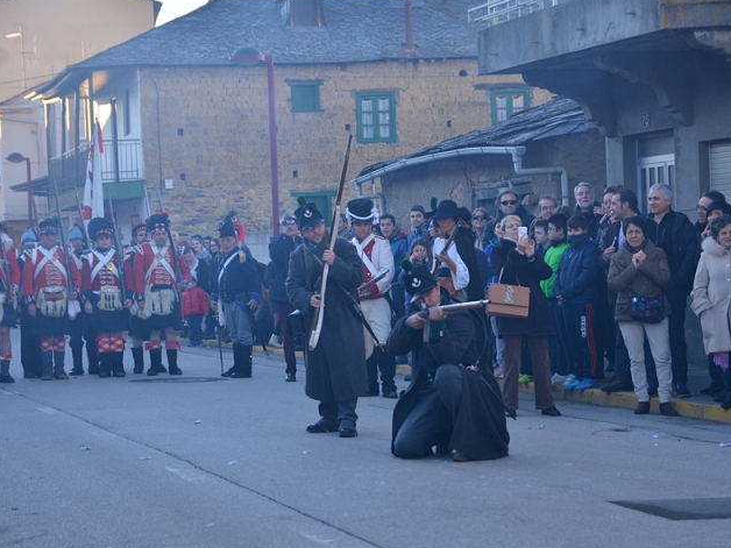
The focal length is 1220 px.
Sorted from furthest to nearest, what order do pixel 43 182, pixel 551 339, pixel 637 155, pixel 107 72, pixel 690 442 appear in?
pixel 43 182, pixel 107 72, pixel 637 155, pixel 551 339, pixel 690 442

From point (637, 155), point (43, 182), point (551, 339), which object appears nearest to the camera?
point (551, 339)

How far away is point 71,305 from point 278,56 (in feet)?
68.3

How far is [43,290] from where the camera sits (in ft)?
54.7

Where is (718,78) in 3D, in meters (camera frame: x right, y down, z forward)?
(4.15, -2.30, 14.37)

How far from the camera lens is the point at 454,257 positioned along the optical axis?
38.9 feet

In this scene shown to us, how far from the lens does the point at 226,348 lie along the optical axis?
23.0 meters

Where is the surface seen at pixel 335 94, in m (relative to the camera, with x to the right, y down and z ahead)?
(-0.91, -5.50, 37.36)

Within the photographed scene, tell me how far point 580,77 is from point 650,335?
5644 millimetres

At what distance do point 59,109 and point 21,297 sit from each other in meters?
34.0

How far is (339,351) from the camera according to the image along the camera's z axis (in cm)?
1037

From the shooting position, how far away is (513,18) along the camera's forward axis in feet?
53.9

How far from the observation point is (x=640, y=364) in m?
11.6

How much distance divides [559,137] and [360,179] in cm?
635

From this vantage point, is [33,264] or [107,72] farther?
[107,72]

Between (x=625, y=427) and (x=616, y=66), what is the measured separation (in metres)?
5.48

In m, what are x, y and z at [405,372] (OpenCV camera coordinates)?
(0.55, 1.35, 16.59)

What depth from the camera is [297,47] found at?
37.2m

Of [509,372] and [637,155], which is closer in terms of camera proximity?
[509,372]

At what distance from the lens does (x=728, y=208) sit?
11593 mm

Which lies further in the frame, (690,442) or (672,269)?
(672,269)

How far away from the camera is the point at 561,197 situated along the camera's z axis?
19.2 m

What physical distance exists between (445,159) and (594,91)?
5.69 metres
